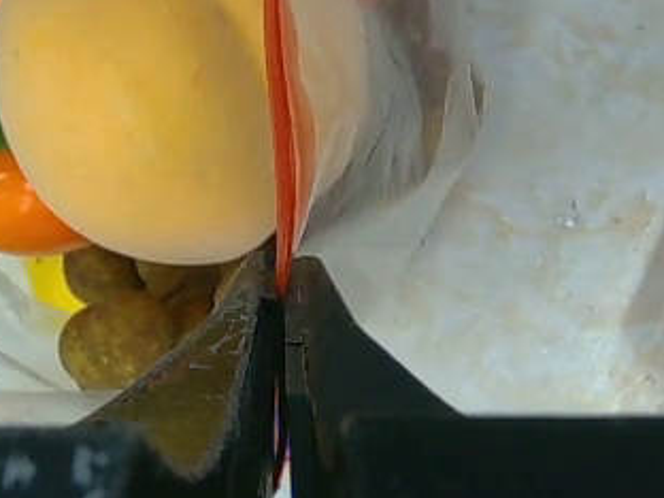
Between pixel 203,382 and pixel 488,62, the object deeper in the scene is pixel 488,62.
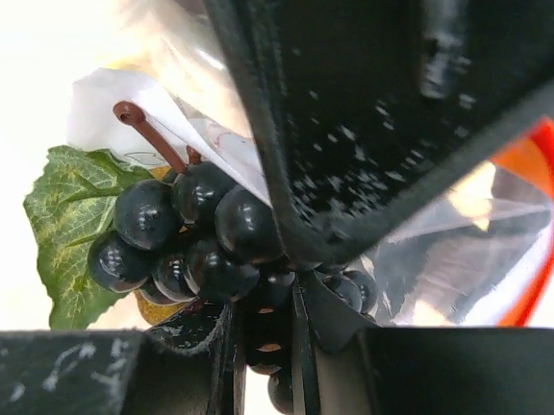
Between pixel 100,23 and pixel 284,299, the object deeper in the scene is pixel 100,23.
